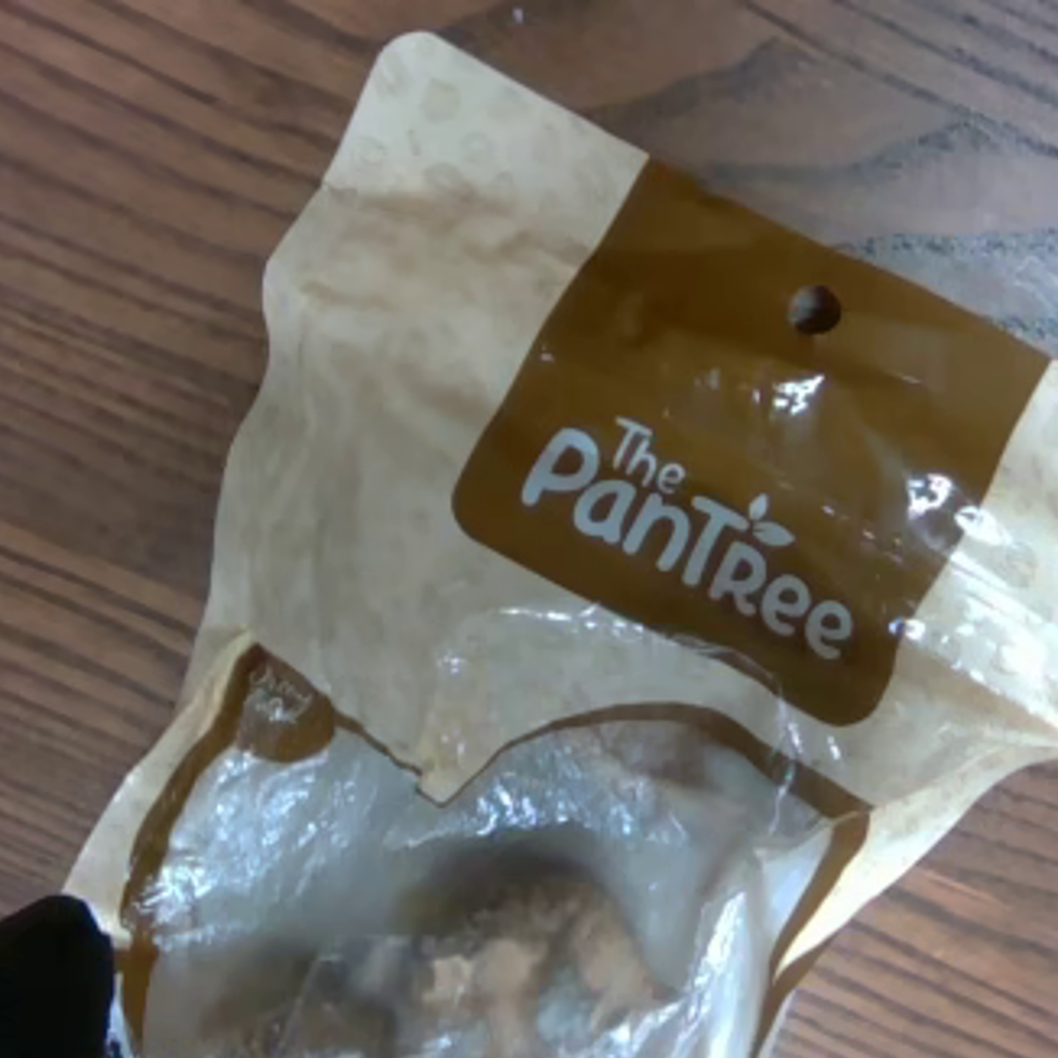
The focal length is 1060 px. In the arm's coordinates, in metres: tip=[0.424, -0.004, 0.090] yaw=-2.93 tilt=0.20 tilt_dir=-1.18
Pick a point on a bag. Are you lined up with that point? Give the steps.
Bag: at (712, 556)
Going straight down, the gripper lands at: (656, 695)
Error right in the image: about 0.008 m
Error up in the image: about 0.022 m
Image right, in the arm's axes = (cos(yaw), sin(yaw)) = (cos(-2.93), sin(-2.93)) = (-0.978, -0.210)
Image up, in the arm's axes = (-sin(yaw), cos(yaw)) = (0.210, -0.978)
Move = error right * image right + error up * image up = 0.008 * (-0.978, -0.210) + 0.022 * (0.210, -0.978) = (-0.003, -0.023) m
Target = tip + move = (0.424, -0.004) + (-0.003, -0.023) = (0.421, -0.027) m
Length of the move = sqrt((-0.003)^2 + (-0.023)^2) = 0.023 m
Lined up (within 0.02 m)? 0.023 >= 0.02, so no
